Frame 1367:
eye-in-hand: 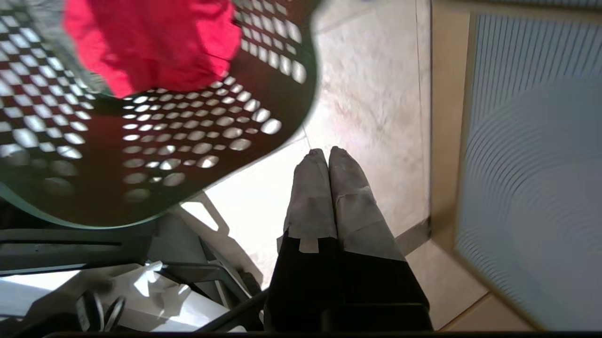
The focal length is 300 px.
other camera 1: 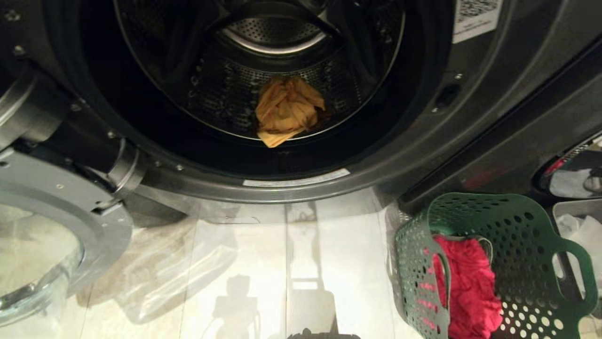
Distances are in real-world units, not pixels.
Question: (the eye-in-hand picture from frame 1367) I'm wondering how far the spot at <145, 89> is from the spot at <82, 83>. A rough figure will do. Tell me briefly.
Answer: It's about 85 mm.

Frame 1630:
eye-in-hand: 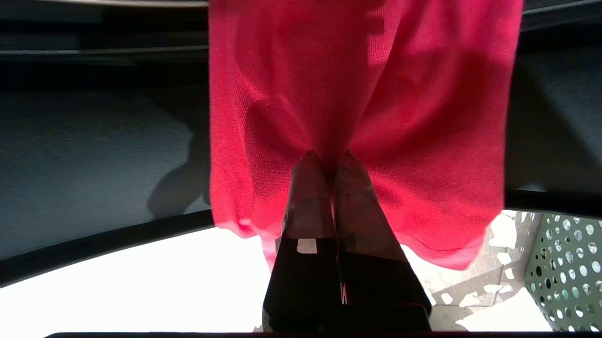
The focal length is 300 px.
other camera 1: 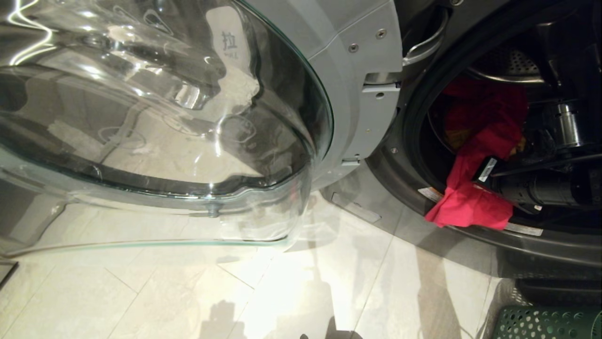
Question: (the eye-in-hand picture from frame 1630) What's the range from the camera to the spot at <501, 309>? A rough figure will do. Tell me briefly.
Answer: Somewhere near 581 mm.

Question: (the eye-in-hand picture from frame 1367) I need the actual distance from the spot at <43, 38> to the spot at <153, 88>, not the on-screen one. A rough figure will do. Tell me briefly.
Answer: roughly 146 mm

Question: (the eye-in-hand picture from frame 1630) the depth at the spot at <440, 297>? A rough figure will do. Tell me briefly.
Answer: It's 586 mm away.

